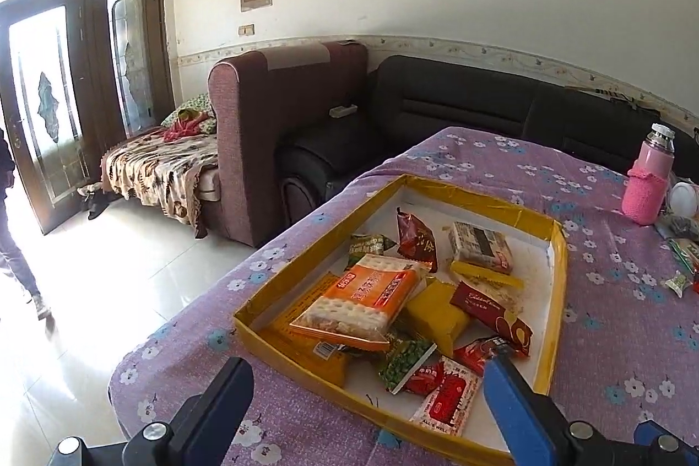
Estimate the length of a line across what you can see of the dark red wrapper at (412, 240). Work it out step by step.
Actual span ~ 3.8 cm
Endpoints: (399, 240), (434, 240)
Span in pixels = 434 - 399 = 35 px
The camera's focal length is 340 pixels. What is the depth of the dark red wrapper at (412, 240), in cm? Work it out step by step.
Depth = focal length * actual span / span in pixels = 340 * 3.8 / 35 = 36.9 cm
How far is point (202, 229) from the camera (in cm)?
167.3
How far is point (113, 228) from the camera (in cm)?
183.1
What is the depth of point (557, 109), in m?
1.29
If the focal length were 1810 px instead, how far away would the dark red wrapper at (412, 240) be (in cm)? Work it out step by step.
Depth = focal length * actual span / span in pixels = 1810 * 3.8 / 35 = 196.5 cm
